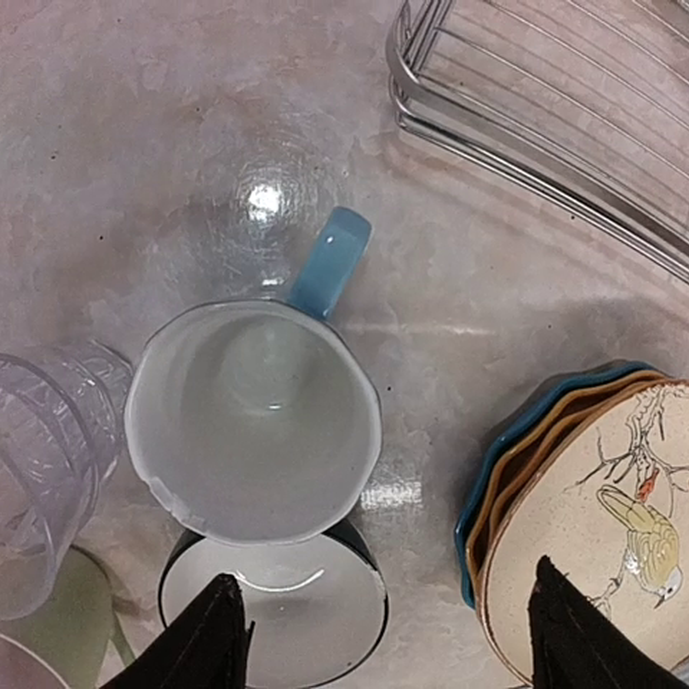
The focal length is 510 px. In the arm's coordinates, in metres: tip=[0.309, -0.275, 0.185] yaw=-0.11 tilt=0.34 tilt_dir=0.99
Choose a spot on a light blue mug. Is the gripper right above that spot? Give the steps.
Light blue mug: pixel (217, 460)
Spot straight below the gripper: (349, 466)
Offset right in the image ≈ -0.049 m
Offset up in the image ≈ -0.004 m
Image right, in the arm's axes = (cos(yaw), sin(yaw)) = (cos(-0.11), sin(-0.11)) = (0.994, -0.110)
Image up, in the arm's axes = (-sin(yaw), cos(yaw)) = (0.110, 0.994)
Move = offset right × image right + offset up × image up = -0.049 × (0.994, -0.110) + (-0.004) × (0.110, 0.994) = (-0.049, 0.001) m
Goal = tip + move = (0.309, -0.275) + (-0.049, 0.001) = (0.260, -0.274) m
Distance to move = √((-0.049)² + 0.001²) = 0.049 m
Lined up (within 0.02 m)? 0.049 ≥ 0.02, so no
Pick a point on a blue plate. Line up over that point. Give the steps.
Blue plate: pixel (549, 391)
Spot straight below the gripper: (349, 466)
Offset right in the image ≈ 0.117 m
Offset up in the image ≈ -0.002 m
Image right, in the arm's axes = (cos(yaw), sin(yaw)) = (cos(-0.11), sin(-0.11)) = (0.994, -0.110)
Image up, in the arm's axes = (-sin(yaw), cos(yaw)) = (0.110, 0.994)
Move = offset right × image right + offset up × image up = 0.117 × (0.994, -0.110) + (-0.002) × (0.110, 0.994) = (0.116, -0.015) m
Goal = tip + move = (0.309, -0.275) + (0.116, -0.015) = (0.425, -0.290) m
Distance to move = √(0.116² + (-0.015)²) = 0.117 m
Lined up to begin with (within 0.02 m)? 0.117 ≥ 0.02, so no
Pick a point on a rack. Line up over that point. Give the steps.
Rack: pixel (681, 132)
Spot straight below the gripper: (349, 466)
Offset right in the image ≈ 0.228 m
Offset up in the image ≈ 0.157 m
Image right, in the arm's axes = (cos(yaw), sin(yaw)) = (cos(-0.11), sin(-0.11)) = (0.994, -0.110)
Image up, in the arm's axes = (-sin(yaw), cos(yaw)) = (0.110, 0.994)
Move = offset right × image right + offset up × image up = 0.228 × (0.994, -0.110) + 0.157 × (0.110, 0.994) = (0.244, 0.131) m
Goal = tip + move = (0.309, -0.275) + (0.244, 0.131) = (0.553, -0.144) m
Distance to move = √(0.244² + 0.131²) = 0.277 m
Lined up to begin with (within 0.02 m)? 0.277 ≥ 0.02, so no
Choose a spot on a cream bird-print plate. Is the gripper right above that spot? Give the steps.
Cream bird-print plate: pixel (648, 505)
Spot straight below the gripper: (349, 466)
Offset right in the image ≈ 0.171 m
Offset up in the image ≈ -0.067 m
Image right, in the arm's axes = (cos(yaw), sin(yaw)) = (cos(-0.11), sin(-0.11)) = (0.994, -0.110)
Image up, in the arm's axes = (-sin(yaw), cos(yaw)) = (0.110, 0.994)
Move = offset right × image right + offset up × image up = 0.171 × (0.994, -0.110) + (-0.067) × (0.110, 0.994) = (0.163, -0.085) m
Goal = tip + move = (0.309, -0.275) + (0.163, -0.085) = (0.472, -0.360) m
Distance to move = √(0.163² + (-0.085)²) = 0.184 m
Lined up (within 0.02 m)? 0.184 ≥ 0.02, so no
